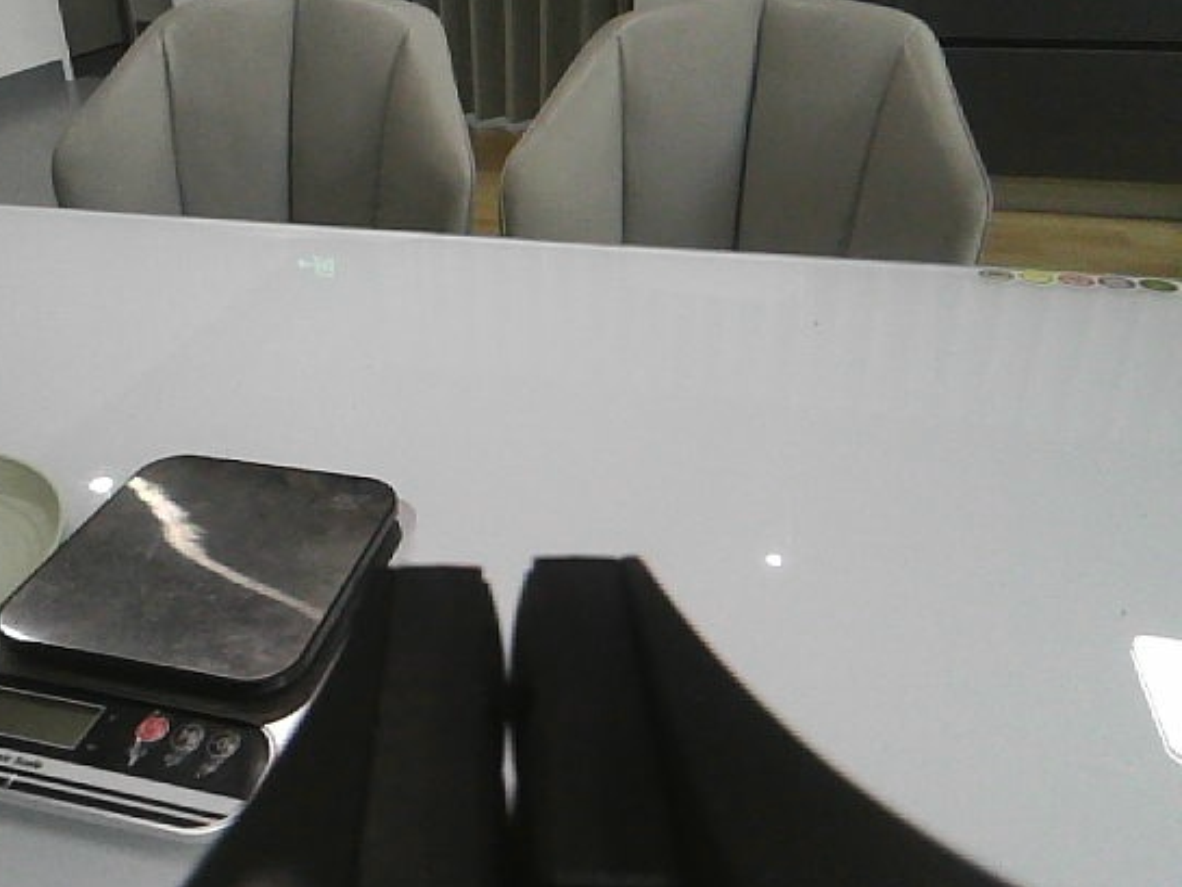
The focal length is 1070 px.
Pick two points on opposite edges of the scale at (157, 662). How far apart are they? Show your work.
Actual size ≈ 19.5 cm
Edges: (40, 808), (315, 470)
Apparent size = √((315 − 40)² + (808 − 470)²) = 436 px
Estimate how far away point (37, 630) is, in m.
0.43
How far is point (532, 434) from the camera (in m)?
0.64
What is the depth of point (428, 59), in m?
1.18
